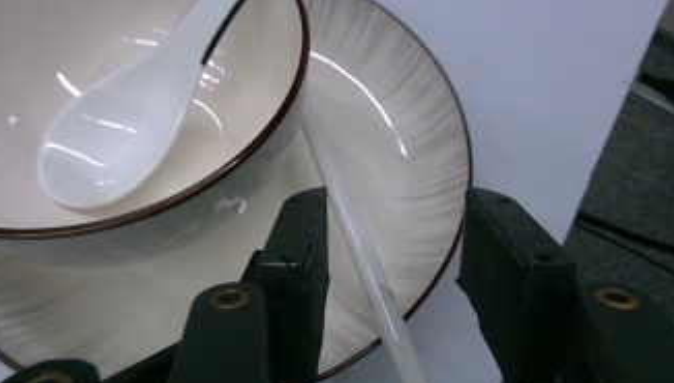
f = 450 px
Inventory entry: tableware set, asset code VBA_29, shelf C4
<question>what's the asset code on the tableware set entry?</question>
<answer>VBA_29</answer>
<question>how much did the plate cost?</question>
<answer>can't tell from the photo</answer>
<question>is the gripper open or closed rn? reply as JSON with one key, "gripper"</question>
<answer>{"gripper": "open"}</answer>
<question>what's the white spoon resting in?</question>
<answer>the brown-rimmed bowl</answer>
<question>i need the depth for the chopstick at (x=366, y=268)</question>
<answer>15 centimetres</answer>
